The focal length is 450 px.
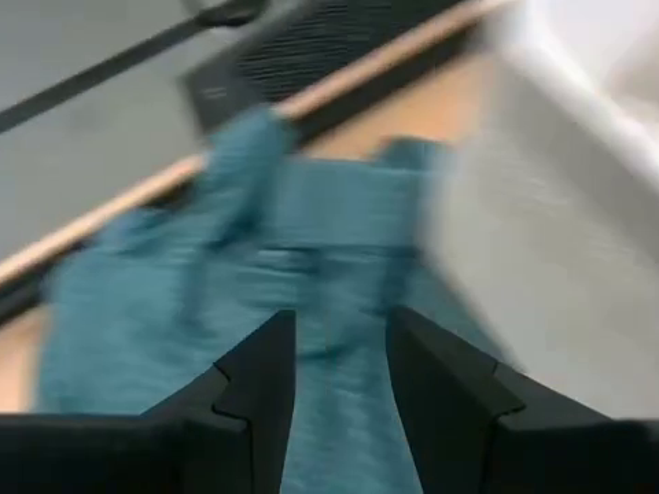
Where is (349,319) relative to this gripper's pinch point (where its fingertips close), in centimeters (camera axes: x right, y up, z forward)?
(0.6, -1.7, 12.2)

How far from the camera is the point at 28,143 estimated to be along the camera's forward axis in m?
1.188

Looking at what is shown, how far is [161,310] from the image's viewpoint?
0.722 feet

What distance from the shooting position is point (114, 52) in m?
1.303

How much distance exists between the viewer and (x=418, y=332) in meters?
0.089

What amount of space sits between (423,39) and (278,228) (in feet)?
0.729

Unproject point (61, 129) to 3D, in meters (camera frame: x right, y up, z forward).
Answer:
(-0.755, 0.330, 1.207)

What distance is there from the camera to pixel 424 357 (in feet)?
0.271

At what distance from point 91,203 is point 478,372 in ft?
4.146

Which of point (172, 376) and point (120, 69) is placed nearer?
point (172, 376)

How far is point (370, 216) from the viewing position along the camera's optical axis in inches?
9.57

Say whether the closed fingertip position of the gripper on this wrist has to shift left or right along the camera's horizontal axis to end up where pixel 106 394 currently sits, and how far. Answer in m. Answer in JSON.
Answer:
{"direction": "left", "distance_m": 0.111}

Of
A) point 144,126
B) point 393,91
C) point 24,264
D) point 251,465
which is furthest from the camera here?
point 144,126

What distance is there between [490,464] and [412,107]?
1.060 feet

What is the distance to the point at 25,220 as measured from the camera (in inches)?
43.90

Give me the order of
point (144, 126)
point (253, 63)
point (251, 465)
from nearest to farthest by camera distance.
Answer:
point (251, 465) < point (253, 63) < point (144, 126)

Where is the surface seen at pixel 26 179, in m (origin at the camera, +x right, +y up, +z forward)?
(-0.818, 0.184, 1.152)

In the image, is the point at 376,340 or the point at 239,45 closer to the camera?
the point at 376,340

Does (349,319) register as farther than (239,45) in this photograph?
No

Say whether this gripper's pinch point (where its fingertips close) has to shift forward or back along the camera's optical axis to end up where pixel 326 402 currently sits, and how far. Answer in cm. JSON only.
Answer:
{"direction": "forward", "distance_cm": 11.0}

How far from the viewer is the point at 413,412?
0.290ft

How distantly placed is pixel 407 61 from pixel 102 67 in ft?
4.104

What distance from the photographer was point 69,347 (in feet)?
0.726

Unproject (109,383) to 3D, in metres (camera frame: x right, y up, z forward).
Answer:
(-0.106, -0.066, 0.207)

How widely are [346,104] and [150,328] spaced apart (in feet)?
0.718

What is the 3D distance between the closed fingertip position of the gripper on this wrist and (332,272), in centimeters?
12.9

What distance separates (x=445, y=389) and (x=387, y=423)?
0.160 m
